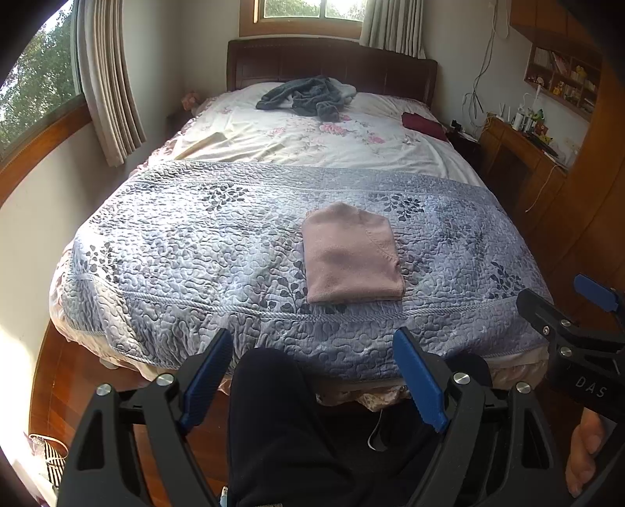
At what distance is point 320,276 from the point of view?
0.51 m

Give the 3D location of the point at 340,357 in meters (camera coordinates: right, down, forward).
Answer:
(0.057, 0.187, 0.460)

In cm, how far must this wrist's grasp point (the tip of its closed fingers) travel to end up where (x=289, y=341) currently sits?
36.5

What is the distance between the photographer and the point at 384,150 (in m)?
1.05

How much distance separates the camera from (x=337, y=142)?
3.492 feet

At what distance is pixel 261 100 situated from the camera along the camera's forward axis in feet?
4.25

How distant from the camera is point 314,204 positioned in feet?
2.47

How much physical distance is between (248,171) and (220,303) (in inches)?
21.95

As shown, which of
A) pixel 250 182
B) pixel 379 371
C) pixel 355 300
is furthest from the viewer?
pixel 250 182

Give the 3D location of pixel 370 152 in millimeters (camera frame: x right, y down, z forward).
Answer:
(276, -533, 1024)

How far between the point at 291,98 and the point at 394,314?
1455 mm

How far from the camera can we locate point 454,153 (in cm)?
115.7

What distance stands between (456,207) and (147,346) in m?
1.06

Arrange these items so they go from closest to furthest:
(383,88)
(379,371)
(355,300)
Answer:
(379,371) → (355,300) → (383,88)

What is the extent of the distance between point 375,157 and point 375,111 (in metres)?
0.73

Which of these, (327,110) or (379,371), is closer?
(379,371)

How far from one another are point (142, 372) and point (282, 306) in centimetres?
41.3

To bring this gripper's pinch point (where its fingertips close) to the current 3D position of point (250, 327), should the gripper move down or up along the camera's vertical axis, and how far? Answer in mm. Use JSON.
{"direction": "down", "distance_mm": 94}

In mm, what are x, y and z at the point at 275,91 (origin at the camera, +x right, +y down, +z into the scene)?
(-248, -1167, 1290)

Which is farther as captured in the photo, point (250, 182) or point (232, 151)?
point (232, 151)

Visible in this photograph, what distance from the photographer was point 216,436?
0.72 metres

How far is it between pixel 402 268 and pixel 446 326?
0.19 metres

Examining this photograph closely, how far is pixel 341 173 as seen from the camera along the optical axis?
2.953 ft

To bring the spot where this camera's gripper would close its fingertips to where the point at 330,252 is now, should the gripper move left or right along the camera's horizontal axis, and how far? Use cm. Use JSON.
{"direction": "right", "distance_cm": 3.9}

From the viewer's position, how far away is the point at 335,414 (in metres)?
0.77

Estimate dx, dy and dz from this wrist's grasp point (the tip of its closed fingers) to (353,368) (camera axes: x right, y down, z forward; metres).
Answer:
(0.085, 0.177, 0.327)
